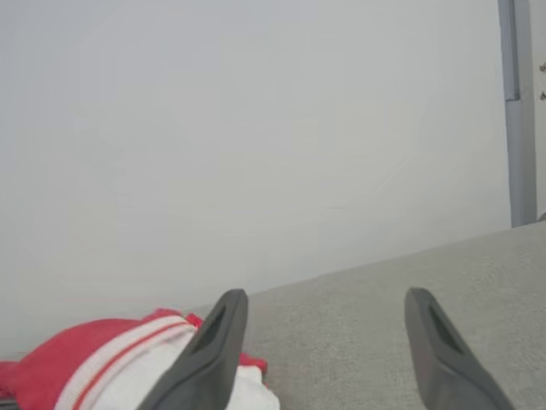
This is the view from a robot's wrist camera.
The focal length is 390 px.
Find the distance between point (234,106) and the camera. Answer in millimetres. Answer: Estimated at 502 mm.
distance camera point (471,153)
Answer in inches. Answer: Looks like 19.5 in.
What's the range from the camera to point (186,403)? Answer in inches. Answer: Its depth is about 2.8 in.
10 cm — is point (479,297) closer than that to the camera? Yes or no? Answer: No.
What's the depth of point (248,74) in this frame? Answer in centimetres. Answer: That's 48.8 cm.
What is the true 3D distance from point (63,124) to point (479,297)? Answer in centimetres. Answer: It comes to 51.8 cm.
